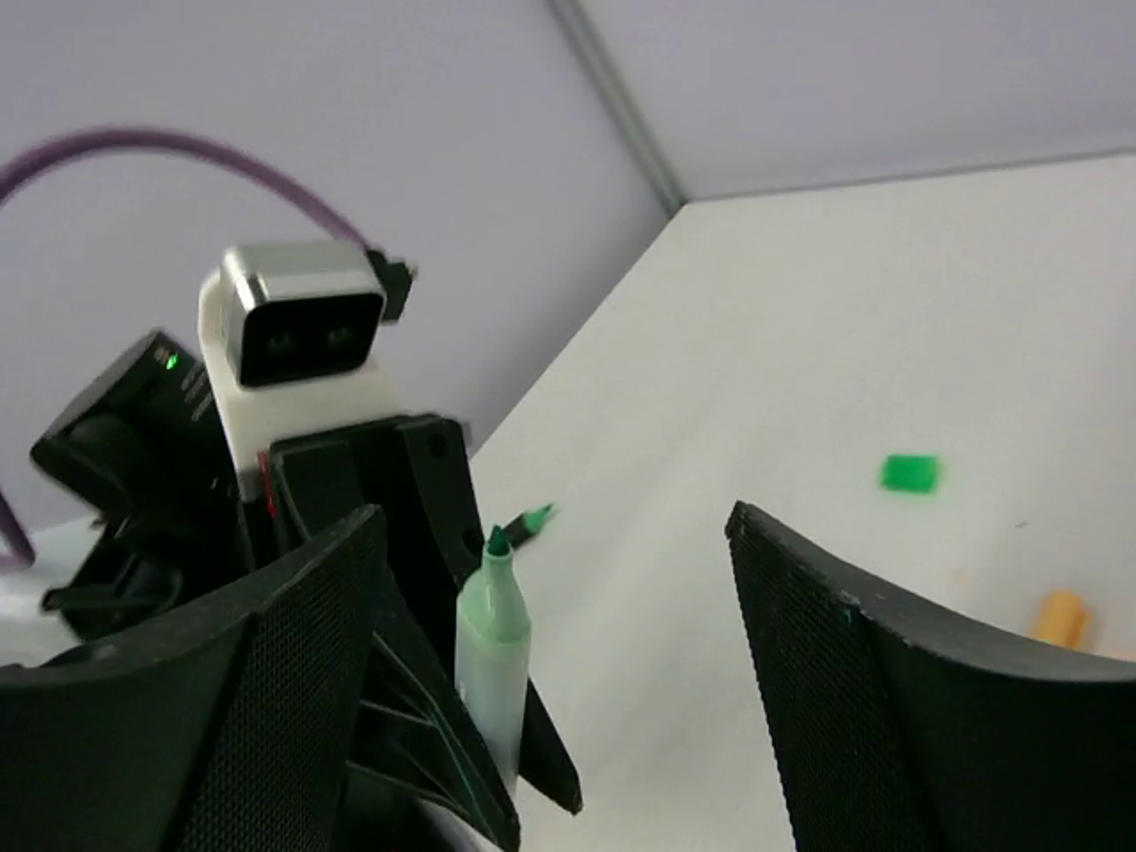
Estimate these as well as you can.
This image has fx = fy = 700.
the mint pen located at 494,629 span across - 1.9 centimetres
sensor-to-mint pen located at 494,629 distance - 16.3 centimetres
